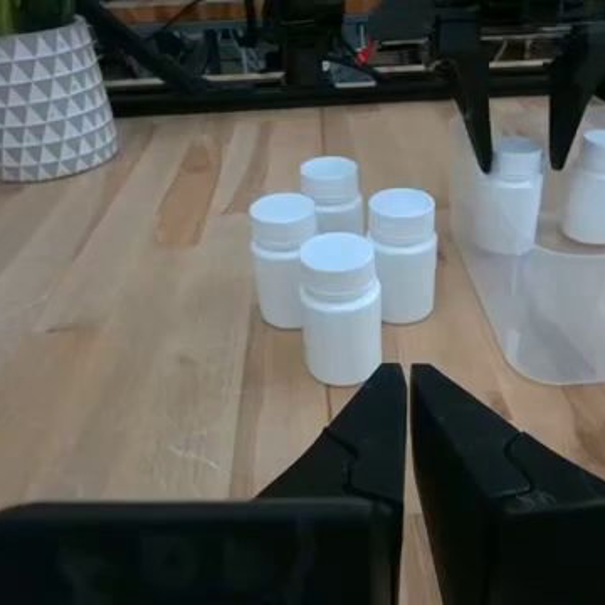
Question: is the round cap near (284,210) more right than the gripper fingers
(Y/N)
Answer: N.

Question: Are the gripper fingertips closer than 10in to the outer bottle near (404,236)? (Y/N)
Answer: Y.

Question: How much approach distance remains between the fingertips and the round cap near (284,210) in inches? Just the number.
Answer: 7.6

